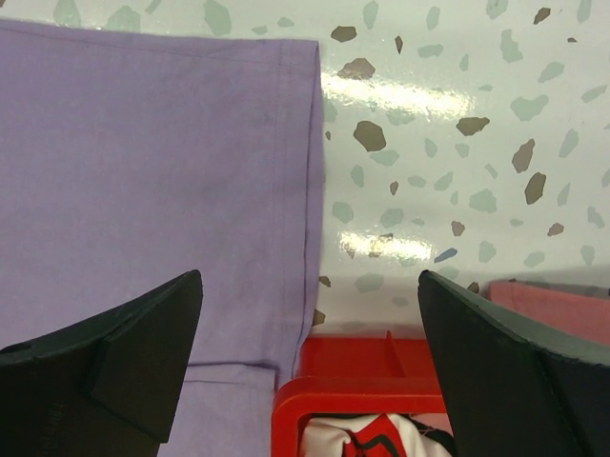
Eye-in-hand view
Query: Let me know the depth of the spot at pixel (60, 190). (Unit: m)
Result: 0.23 m
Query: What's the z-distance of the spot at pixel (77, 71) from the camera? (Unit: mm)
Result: 209 mm
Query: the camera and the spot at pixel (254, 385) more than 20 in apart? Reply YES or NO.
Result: NO
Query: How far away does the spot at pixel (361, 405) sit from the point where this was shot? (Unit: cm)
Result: 19 cm
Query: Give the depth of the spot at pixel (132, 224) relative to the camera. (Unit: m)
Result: 0.24 m
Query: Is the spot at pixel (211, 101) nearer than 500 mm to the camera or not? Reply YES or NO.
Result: YES
